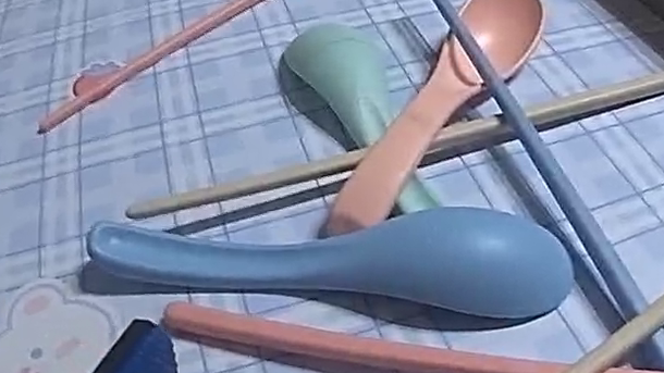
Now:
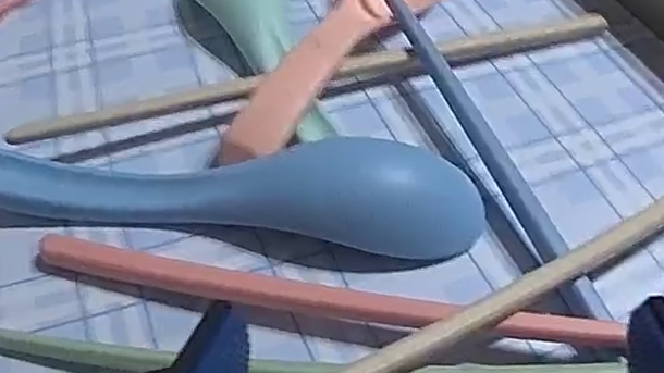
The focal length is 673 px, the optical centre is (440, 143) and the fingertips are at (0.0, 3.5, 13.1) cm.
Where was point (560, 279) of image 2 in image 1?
[641, 333]
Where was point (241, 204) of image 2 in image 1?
[349, 272]
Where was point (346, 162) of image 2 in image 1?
[446, 231]
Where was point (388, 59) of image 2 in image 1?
[481, 126]
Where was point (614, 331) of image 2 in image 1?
out of view
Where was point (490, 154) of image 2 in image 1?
[576, 216]
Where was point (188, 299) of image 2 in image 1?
[302, 359]
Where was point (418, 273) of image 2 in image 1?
[512, 331]
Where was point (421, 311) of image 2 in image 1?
[515, 368]
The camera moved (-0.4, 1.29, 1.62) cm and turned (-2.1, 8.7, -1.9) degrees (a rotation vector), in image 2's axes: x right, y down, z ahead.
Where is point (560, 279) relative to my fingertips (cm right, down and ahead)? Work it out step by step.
Match in image 1: (641, 333)
Lens distortion: too large to triangulate
Depth ≈ 16.1 cm
Right of the camera = (x - centre x) · depth / focal length = (560 - 440) · 16.1 / 673 = 2.9 cm
Down from the camera = (y - centre y) · depth / focal length = (279 - 143) · 16.1 / 673 = 3.3 cm
From the fingertips = (right, down, depth) - fingertips = (2.9, 3.3, 16.1) - (0.0, 3.5, 13.1) = (2.9, -0.2, 3.0) cm
Between the fingers? no
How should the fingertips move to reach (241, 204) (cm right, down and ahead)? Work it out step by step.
Match in image 1: (349, 272)
Lens distortion: small
Corrected for the turn = (349, 272) rotated by (2.1, -8.7, 1.9) degrees = (239, 246)
Shift in y = 246 - 204 = 42 px
Pixels from centre = 246 - 143 = 103 px
Depth = (focal length · move down - pixels from centre · move ahead) / shift = (673 · 1.29 - 103 · 1.62) / 42 = (868.17 - 166.86) / 42 = 701.31 / 42 = 16.7 cm
Right of the camera ≈ -5.1 cm
Down from the camera ≈ 1.6 cm
From the fingertips = (right, down, depth) - fingertips = (-5.1, 1.6, 16.7) - (0.0, 3.5, 13.1) = (-5.1, -1.9, 3.6) cm
Between the fingers? no
